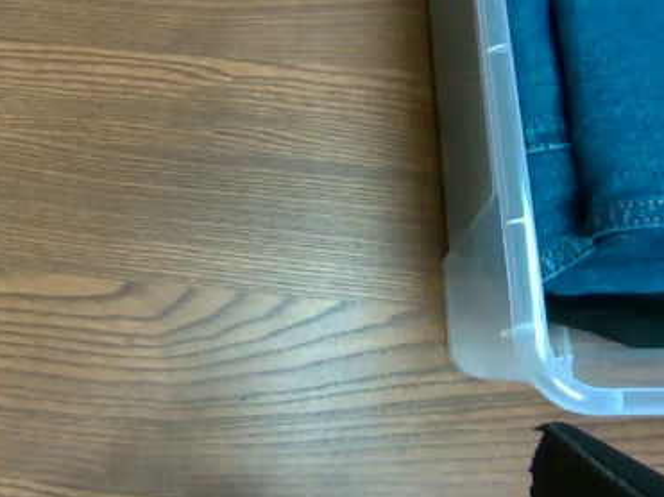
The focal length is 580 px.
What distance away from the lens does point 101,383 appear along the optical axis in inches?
12.77

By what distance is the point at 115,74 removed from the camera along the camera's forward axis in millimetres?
376

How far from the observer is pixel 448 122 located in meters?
0.37

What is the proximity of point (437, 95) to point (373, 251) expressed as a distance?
120 mm

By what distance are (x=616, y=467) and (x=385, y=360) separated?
0.28 meters

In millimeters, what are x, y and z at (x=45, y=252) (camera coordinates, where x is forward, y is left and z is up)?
(339, 177, -3)

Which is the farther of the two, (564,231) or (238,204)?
(238,204)

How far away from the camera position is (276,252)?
0.36 meters

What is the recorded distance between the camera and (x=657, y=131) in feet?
0.84

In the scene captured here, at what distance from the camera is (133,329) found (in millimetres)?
335

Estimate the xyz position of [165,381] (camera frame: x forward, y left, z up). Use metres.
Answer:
(0.331, 0.097, -0.078)

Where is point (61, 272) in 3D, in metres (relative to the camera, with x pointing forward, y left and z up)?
(0.337, 0.165, -0.015)

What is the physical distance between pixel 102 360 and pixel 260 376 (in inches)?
3.67

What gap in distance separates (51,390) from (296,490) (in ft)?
0.50

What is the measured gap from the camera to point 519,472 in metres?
0.35

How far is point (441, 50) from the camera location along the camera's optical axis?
1.262 feet

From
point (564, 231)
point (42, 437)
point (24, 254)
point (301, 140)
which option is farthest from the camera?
point (301, 140)

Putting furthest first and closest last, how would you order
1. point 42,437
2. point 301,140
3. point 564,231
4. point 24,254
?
point 301,140, point 24,254, point 42,437, point 564,231

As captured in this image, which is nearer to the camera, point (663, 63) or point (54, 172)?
point (663, 63)

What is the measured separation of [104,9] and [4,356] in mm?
245

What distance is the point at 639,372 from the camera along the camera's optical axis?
0.37 meters

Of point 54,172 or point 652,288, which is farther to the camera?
point 54,172

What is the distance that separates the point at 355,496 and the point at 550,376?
14.6cm
